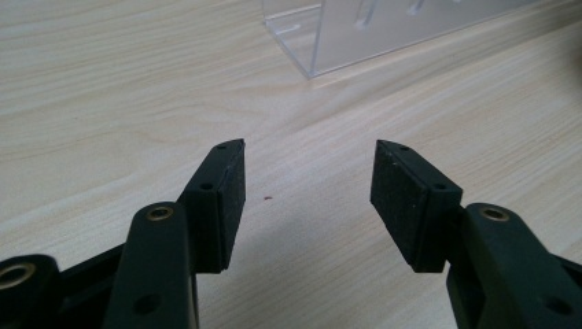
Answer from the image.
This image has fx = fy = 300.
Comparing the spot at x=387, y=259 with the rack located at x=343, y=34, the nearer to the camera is the spot at x=387, y=259.
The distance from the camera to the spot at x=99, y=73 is seven inches.
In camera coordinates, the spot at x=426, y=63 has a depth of eight inches.
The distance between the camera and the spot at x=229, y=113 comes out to seven inches.
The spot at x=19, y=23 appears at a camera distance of seven inches.
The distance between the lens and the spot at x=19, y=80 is seven inches.
